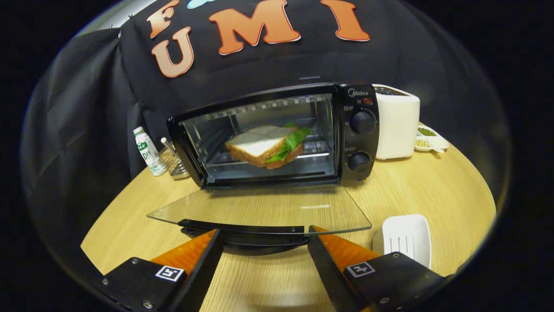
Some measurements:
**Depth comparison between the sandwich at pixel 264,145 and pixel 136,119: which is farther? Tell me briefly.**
I think pixel 136,119.

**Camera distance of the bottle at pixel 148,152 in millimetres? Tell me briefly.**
Around 396 millimeters.

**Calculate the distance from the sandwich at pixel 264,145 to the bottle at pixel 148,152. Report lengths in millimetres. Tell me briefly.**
They're about 390 millimeters apart.

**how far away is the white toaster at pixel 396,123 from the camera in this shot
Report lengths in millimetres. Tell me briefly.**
About 262 millimeters from the camera.

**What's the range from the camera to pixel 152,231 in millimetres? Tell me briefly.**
It's about 253 millimeters away.

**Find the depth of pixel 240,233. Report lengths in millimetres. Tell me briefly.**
Approximately 143 millimeters.

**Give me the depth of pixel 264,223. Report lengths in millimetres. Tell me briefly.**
That's 248 millimeters.

